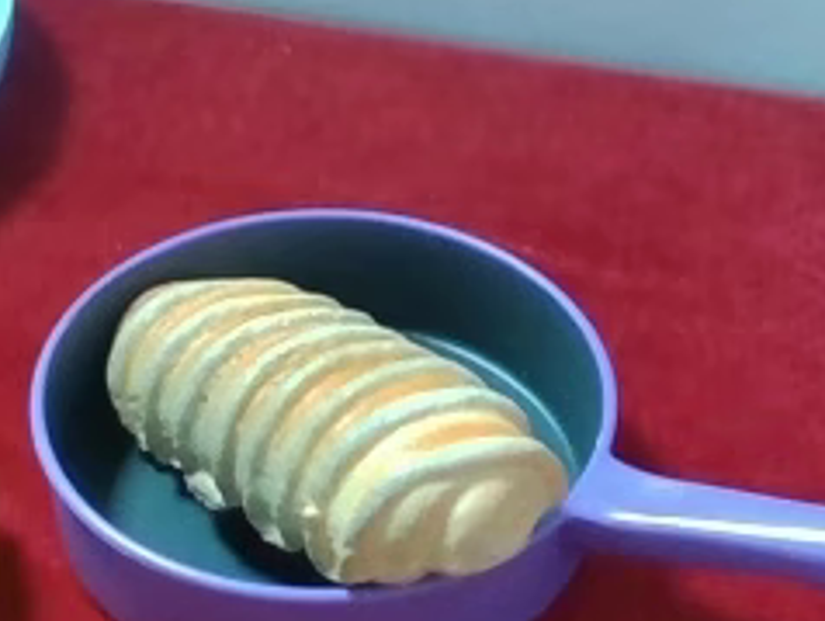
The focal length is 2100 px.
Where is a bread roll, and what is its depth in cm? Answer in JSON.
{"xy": [365, 452], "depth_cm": 46.6}
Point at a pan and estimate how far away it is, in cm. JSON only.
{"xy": [175, 570], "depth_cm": 47.6}
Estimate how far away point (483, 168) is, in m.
0.645
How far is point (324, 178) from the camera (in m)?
0.640
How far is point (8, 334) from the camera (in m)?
0.588
